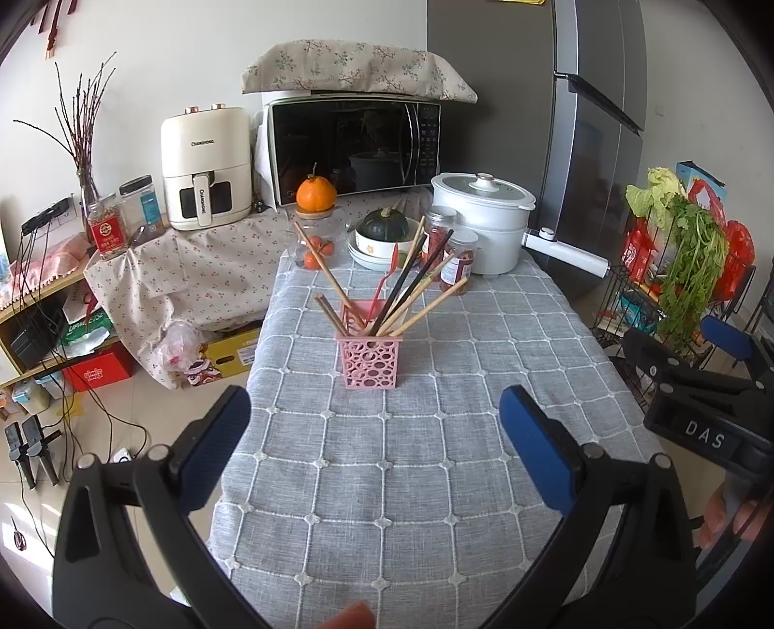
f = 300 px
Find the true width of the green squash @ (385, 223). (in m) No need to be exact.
I'd estimate 0.10 metres.
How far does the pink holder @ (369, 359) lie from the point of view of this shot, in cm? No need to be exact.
Maybe 36 centimetres.
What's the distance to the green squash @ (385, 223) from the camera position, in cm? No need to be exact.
That's 60 centimetres.
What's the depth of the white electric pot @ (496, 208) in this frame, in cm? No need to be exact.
Estimated at 50 centimetres.
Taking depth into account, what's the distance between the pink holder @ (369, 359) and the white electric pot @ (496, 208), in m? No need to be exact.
Straight line: 0.37 metres.
